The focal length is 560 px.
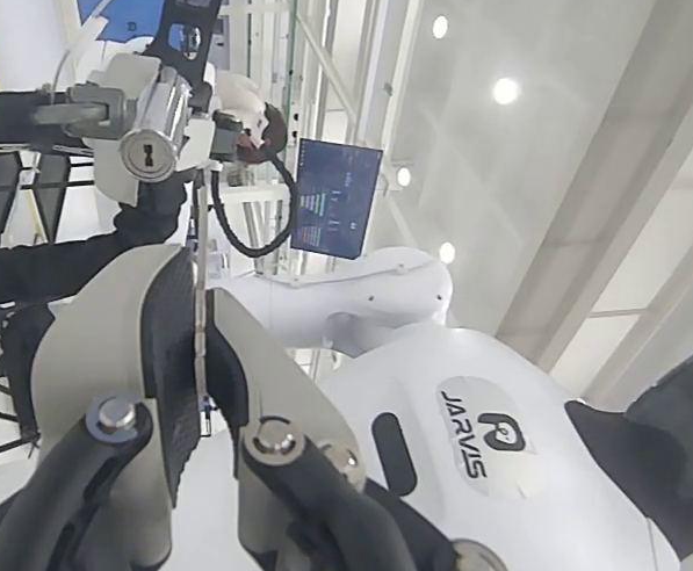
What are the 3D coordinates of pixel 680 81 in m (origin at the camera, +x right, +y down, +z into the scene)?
(2.117, -1.314, 4.102)

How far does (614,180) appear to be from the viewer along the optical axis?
4385mm

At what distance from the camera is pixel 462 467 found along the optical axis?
0.423m

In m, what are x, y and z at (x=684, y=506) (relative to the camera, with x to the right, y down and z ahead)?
(0.261, 0.173, 0.500)

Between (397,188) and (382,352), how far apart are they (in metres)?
5.224

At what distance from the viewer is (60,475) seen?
77mm

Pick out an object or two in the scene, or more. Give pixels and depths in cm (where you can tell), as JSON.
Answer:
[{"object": "key", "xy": [201, 261]}, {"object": "keyhole", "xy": [148, 153], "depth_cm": 15.7}]

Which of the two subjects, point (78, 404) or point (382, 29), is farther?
point (382, 29)

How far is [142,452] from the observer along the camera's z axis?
8.7cm

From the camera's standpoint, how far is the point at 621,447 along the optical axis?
50.7 cm

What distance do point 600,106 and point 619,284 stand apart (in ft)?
4.296

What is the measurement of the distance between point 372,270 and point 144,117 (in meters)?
0.490

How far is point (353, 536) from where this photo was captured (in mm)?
75

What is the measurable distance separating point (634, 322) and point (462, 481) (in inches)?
192.96

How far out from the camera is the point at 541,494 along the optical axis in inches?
16.59

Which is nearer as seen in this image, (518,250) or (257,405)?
(257,405)

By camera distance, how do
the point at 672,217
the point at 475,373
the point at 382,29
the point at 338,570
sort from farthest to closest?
the point at 382,29 > the point at 672,217 > the point at 475,373 > the point at 338,570

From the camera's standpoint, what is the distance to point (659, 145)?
431.1cm
